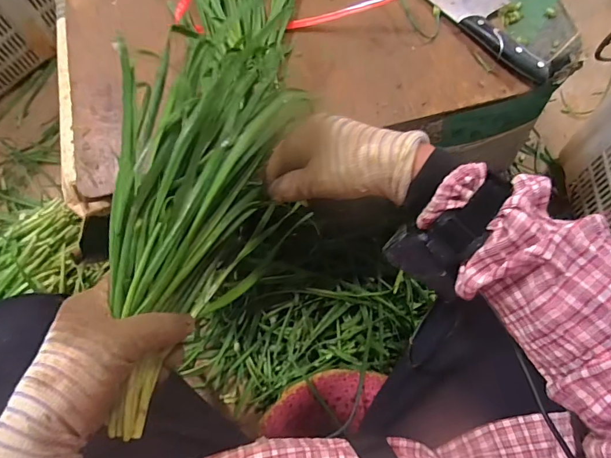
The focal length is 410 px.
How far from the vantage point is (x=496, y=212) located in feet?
0.894

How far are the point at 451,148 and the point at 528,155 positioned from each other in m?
0.368

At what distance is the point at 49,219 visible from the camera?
777 mm

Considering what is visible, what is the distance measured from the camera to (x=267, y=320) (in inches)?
28.30

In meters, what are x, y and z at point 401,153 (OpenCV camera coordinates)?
(0.069, -0.054, 0.288)

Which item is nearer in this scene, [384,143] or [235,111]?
[384,143]

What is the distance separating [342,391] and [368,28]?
0.452m

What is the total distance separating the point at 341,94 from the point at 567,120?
66.2 centimetres

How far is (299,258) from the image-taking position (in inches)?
27.83

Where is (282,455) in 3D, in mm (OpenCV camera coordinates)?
(-18, 190, 351)

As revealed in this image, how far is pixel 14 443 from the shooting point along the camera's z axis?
25.7 cm

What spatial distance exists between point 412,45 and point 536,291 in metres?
0.351

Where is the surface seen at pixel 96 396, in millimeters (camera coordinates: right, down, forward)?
(-134, 109, 283)

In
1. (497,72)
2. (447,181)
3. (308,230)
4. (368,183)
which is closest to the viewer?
(447,181)

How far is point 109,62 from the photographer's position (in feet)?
1.731

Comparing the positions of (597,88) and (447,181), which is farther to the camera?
(597,88)

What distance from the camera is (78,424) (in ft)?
0.915

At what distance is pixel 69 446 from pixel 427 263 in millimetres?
274

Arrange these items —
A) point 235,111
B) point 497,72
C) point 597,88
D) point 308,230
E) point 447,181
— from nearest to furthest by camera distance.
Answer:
1. point 447,181
2. point 235,111
3. point 497,72
4. point 308,230
5. point 597,88

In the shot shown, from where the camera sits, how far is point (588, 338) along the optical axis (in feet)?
0.809

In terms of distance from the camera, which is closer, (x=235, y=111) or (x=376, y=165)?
(x=376, y=165)

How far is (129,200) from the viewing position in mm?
320
